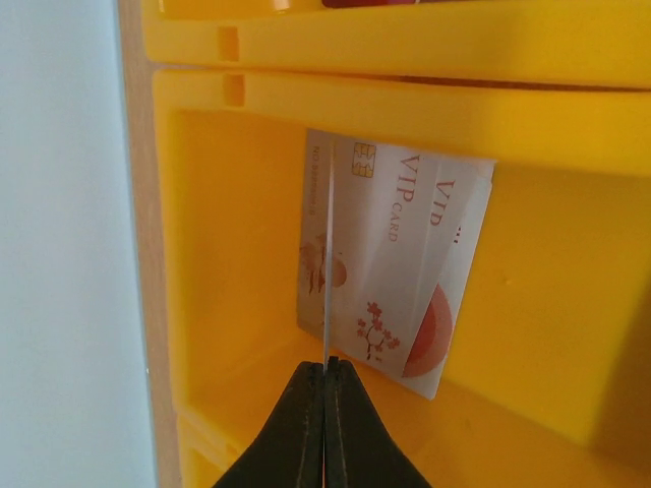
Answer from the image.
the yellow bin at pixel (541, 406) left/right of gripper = Right.
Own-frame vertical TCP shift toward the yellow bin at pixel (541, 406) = Down.
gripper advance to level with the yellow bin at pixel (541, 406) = 1 inch.
